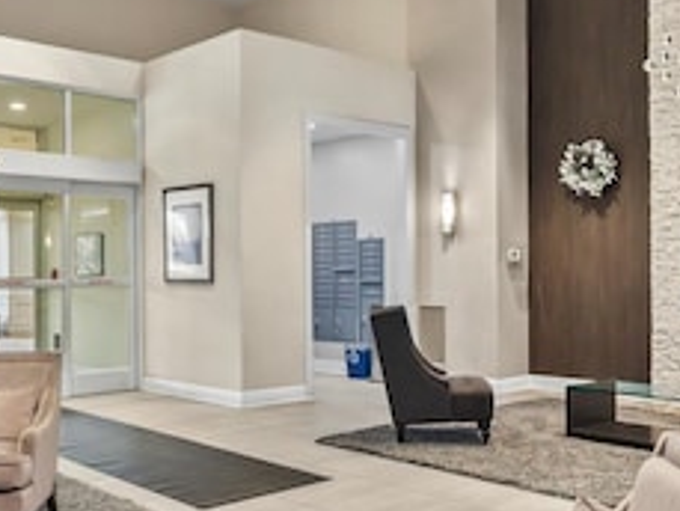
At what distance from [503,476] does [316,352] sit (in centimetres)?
612

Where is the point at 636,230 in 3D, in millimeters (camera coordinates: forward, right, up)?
(8509, 2827, 264)

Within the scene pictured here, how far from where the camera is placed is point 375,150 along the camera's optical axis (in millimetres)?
10687

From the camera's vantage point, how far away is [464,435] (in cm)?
661

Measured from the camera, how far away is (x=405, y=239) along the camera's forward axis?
9436 millimetres

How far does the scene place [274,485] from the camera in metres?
5.08

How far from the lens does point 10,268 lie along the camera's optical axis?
8.09 meters

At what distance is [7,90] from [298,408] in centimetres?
404

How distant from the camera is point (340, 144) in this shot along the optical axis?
1115 centimetres

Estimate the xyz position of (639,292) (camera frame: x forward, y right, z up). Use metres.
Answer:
(8.50, 2.84, -0.33)

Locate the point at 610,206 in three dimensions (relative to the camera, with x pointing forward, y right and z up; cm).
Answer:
(867, 263, 50)

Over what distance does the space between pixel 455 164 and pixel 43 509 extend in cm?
588

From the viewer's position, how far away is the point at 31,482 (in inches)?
151

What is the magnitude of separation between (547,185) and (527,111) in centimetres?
82

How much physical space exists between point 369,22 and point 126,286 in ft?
13.3

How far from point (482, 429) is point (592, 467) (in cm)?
105

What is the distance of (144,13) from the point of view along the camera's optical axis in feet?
34.0

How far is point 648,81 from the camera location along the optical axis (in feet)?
27.2
